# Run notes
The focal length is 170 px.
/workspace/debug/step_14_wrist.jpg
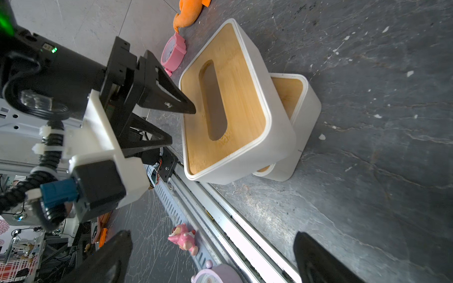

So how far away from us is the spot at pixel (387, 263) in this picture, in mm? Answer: About 164 millimeters
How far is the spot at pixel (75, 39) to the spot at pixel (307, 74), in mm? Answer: About 714 millimeters
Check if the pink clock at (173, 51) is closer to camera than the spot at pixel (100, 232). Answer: Yes
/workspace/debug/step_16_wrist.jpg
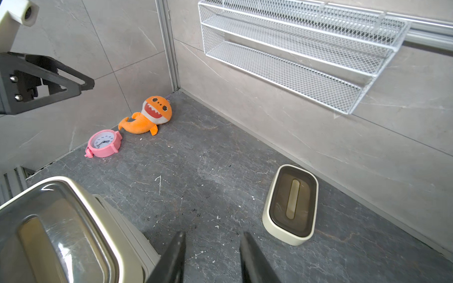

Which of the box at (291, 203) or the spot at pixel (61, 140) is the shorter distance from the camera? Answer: The box at (291, 203)
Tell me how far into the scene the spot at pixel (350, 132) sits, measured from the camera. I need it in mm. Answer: About 500 millimeters
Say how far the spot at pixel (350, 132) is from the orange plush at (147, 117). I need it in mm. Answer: About 698 millimeters
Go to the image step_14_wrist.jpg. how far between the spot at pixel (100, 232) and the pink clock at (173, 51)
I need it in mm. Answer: About 712 millimeters
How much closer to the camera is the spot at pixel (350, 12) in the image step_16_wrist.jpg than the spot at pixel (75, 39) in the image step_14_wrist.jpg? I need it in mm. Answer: 161 millimeters
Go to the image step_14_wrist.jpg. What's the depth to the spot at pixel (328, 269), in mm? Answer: About 74 millimeters
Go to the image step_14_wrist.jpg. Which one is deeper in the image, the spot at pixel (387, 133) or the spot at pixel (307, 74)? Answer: The spot at pixel (307, 74)
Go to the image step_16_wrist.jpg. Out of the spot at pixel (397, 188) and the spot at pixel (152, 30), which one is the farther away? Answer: The spot at pixel (152, 30)
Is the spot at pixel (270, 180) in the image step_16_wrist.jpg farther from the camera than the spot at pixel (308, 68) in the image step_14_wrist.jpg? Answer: Yes
